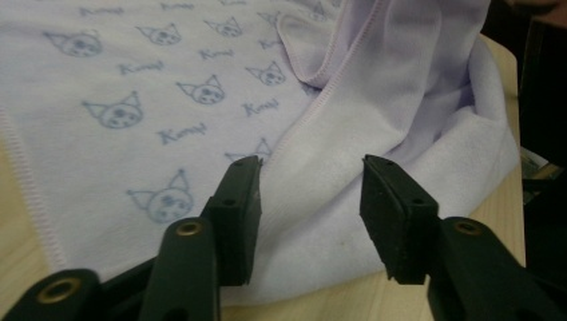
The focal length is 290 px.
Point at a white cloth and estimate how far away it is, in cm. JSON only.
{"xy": [153, 91], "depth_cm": 18.2}
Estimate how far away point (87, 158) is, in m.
0.145
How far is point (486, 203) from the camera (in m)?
0.228
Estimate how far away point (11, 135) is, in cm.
14.0
